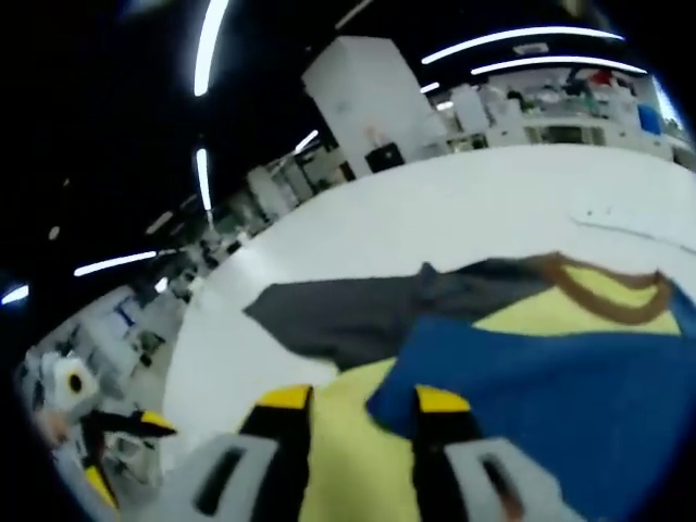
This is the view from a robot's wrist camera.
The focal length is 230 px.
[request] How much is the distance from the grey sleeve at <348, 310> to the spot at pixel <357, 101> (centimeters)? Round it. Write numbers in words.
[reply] two hundred eighty-six centimetres
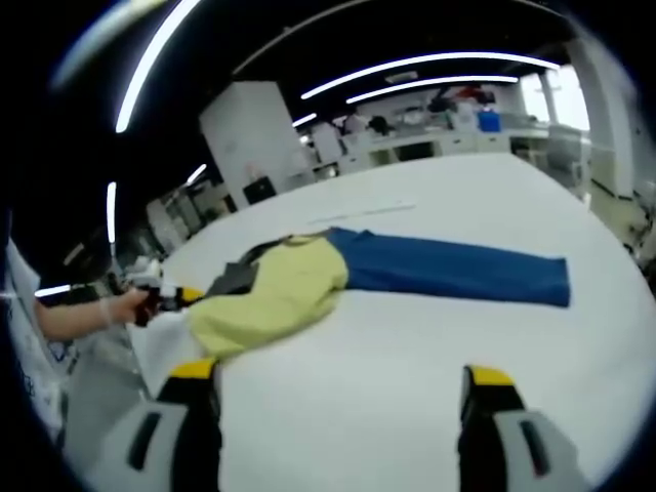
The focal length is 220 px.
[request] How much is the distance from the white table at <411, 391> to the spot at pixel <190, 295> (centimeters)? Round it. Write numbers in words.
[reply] forty-one centimetres
